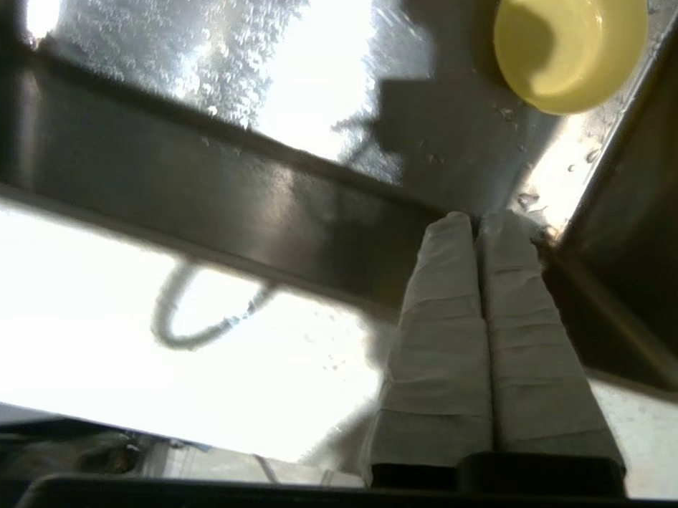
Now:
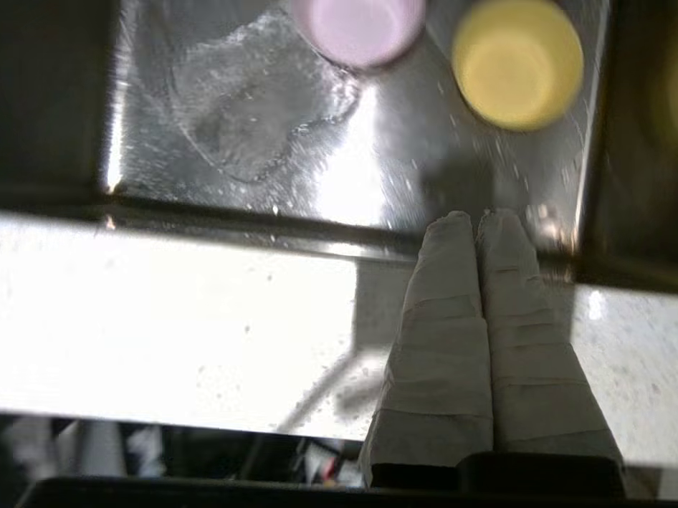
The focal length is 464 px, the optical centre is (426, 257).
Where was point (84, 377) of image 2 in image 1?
out of view
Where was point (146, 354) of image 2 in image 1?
[73, 344]
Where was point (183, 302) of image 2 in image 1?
[125, 299]
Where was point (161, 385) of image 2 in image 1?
[89, 378]
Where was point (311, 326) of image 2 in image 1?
[273, 349]
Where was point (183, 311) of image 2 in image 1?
[124, 308]
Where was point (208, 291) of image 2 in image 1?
[157, 293]
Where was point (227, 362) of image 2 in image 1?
[171, 369]
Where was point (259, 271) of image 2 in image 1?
[223, 284]
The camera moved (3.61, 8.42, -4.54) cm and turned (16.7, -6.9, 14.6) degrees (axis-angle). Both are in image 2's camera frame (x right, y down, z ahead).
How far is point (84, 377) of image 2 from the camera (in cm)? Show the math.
Same point in image 1: out of view, so can't triangulate
Estimated depth ≈ 24.4 cm
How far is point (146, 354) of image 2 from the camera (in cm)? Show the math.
Same point in image 1: (73, 344)
Lens distortion: small
With the camera's turn undone = (73, 344) rotated by (-16.7, 6.9, -14.6) degrees = (167, 569)
Disparity in y = 569 - 354 = 215 px
Pixels from centre = 569 - 257 = 312 px
Depth = (focal length · move down - pixels from centre · move ahead) / disparity = (464 · 8.42 - 312 · (-4.54)) / 215 = (3906.88 - (-1416.48)) / 215 = 5323.36 / 215 = 24.8 cm
